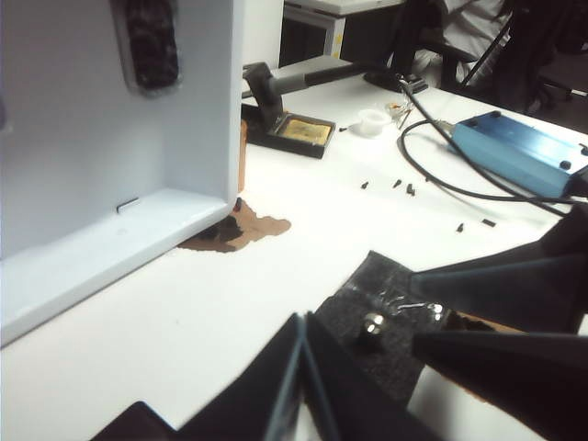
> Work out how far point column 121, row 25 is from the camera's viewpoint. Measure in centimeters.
22.2 cm.
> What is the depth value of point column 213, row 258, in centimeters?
33.3 cm.
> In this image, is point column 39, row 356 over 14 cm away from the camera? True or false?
True.
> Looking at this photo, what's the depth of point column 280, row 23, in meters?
0.675 m.
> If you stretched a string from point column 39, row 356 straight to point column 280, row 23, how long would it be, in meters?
0.596 m.
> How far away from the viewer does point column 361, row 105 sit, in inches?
24.4 in.
